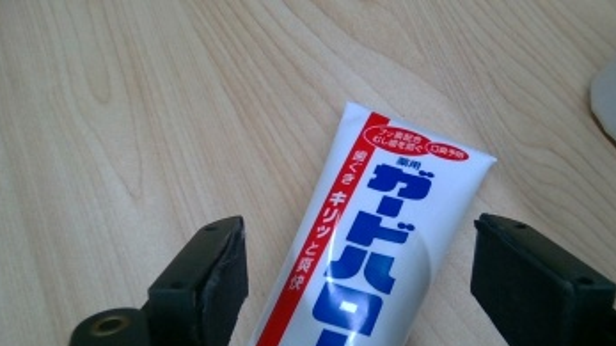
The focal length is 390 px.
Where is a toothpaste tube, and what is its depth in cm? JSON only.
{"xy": [402, 176], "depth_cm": 13.3}
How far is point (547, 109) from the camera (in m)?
0.166
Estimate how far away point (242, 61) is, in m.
0.171
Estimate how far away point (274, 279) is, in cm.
14.2
